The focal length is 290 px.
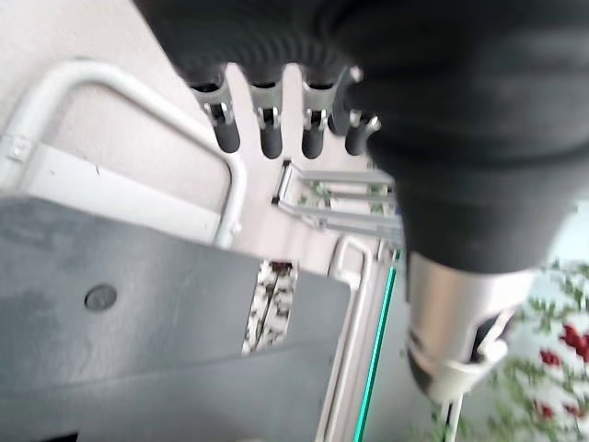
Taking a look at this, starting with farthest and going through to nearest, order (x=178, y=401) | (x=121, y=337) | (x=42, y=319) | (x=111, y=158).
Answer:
(x=111, y=158), (x=178, y=401), (x=121, y=337), (x=42, y=319)

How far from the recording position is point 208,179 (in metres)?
0.92

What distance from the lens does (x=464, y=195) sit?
0.06 meters

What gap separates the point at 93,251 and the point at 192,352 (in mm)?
163

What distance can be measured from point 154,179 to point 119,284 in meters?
0.60

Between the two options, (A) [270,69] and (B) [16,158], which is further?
(B) [16,158]

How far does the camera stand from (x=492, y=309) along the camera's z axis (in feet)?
0.22

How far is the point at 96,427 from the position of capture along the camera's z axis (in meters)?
0.26

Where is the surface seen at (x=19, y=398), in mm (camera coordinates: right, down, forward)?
(-204, 117, 209)

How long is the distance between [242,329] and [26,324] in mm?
239

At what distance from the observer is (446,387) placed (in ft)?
0.27

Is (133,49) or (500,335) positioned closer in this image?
(500,335)

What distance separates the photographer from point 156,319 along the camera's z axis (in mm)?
292

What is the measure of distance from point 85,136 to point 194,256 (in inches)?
21.20

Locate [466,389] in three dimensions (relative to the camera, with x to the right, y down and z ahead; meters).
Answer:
(0.047, 0.043, 0.082)

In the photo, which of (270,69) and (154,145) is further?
(154,145)

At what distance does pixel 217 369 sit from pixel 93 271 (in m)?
0.21

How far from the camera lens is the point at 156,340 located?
295 millimetres

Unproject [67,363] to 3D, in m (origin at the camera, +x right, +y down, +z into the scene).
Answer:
(-0.186, 0.100, 0.232)

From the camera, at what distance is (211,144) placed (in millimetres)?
893

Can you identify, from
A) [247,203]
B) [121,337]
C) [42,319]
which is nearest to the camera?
[42,319]

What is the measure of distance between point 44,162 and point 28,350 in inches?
21.42

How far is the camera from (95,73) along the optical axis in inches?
24.40
